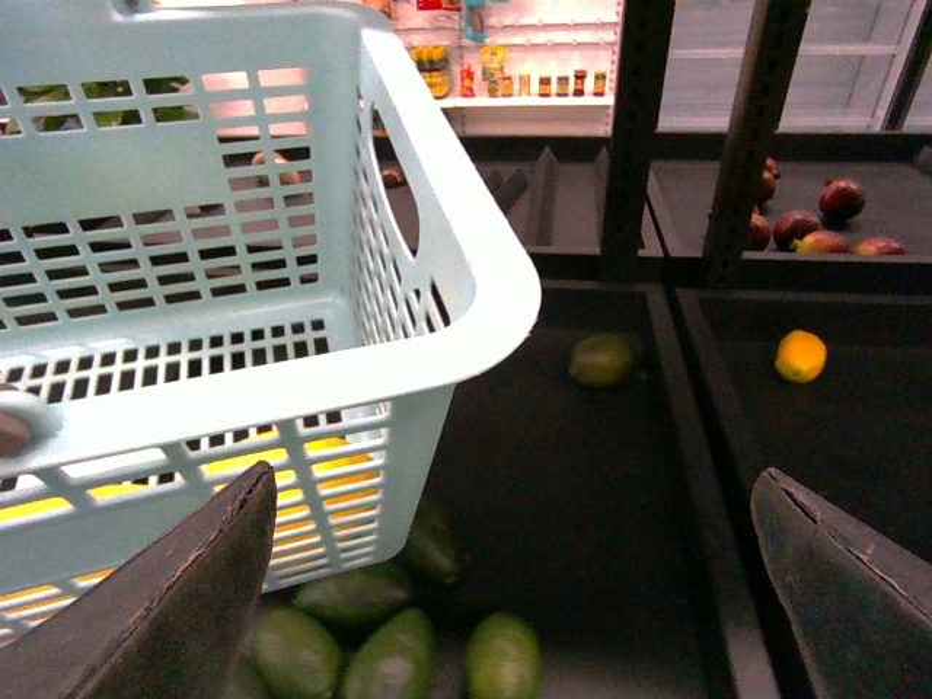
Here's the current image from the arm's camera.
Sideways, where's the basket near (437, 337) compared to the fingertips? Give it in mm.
Around 15 mm left.
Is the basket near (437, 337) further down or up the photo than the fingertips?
In the photo, the basket near (437, 337) appears further up.
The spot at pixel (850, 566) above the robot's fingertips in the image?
No.
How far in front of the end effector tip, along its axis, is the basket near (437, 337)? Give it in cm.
6 cm along the approach axis.
